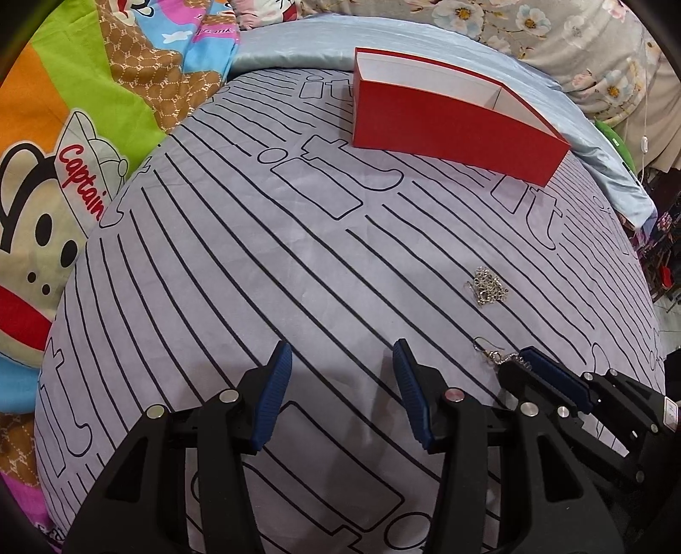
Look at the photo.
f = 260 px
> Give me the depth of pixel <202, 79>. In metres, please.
Approx. 0.289 m
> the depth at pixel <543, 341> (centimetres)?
Approx. 13.5 cm
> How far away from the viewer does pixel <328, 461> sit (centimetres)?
Approx. 10.0 cm
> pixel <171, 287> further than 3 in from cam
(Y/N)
Y
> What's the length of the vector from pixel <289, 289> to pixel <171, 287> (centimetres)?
Approx. 7.6 cm
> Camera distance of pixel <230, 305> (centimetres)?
Approx. 13.6 cm
